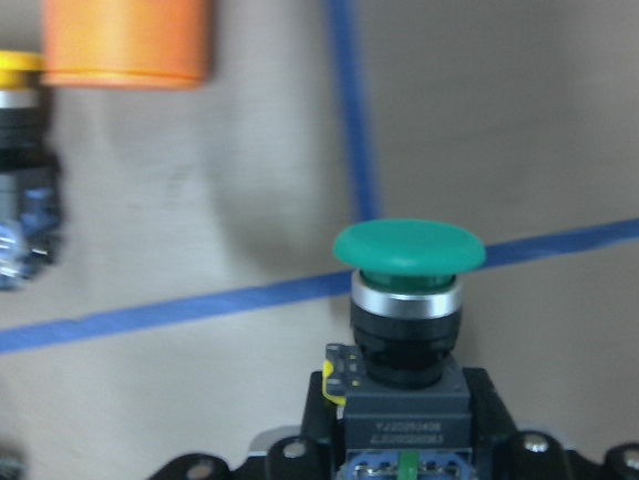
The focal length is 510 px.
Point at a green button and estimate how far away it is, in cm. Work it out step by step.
Location: (408, 251)
Endpoints: (337, 256), (485, 256)
Apparent span = 485 - 337 = 148 px
Actual span: about 3.7 cm
Depth = focal length * actual span / apparent span = 510 * 3.7 / 148 = 12.8 cm
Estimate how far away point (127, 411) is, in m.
0.23
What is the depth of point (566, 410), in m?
0.25
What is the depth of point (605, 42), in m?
0.22
